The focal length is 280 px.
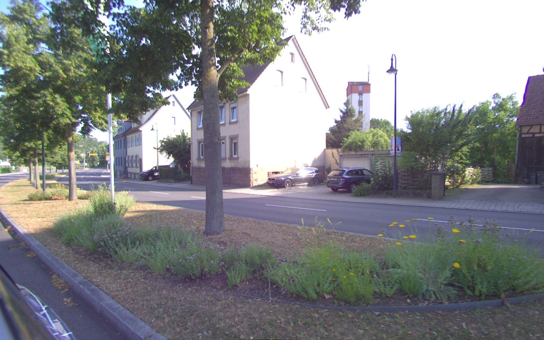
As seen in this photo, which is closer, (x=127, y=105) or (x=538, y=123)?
(x=127, y=105)

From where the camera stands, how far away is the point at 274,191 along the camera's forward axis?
756 inches

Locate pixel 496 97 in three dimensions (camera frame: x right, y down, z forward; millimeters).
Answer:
(26035, -7953, 32228)

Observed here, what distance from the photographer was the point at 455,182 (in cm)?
1645

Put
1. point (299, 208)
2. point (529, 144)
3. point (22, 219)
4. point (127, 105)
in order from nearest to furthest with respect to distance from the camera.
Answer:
point (127, 105)
point (22, 219)
point (299, 208)
point (529, 144)

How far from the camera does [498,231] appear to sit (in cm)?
663

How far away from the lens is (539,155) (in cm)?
2324

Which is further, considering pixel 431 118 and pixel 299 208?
pixel 431 118

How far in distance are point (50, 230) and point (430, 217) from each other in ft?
34.6

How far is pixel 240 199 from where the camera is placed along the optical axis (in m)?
15.7

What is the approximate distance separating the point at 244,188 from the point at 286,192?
14.1 feet

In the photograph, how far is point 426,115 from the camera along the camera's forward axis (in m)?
17.4

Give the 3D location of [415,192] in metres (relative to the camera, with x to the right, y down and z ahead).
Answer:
(7.03, 1.09, 13.48)

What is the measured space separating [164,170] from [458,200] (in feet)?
94.7

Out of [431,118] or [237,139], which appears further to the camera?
[237,139]

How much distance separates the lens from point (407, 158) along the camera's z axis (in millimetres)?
15416

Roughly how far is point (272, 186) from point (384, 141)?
10934 mm

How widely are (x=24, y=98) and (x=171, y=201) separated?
7308 mm

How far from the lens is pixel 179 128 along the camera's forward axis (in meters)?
41.8

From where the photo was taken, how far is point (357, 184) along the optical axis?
16950 millimetres

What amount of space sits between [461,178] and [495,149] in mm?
19786

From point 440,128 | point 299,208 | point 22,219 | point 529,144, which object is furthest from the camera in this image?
point 529,144

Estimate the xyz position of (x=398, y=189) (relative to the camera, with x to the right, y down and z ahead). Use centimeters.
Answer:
(654, 98, 1412)
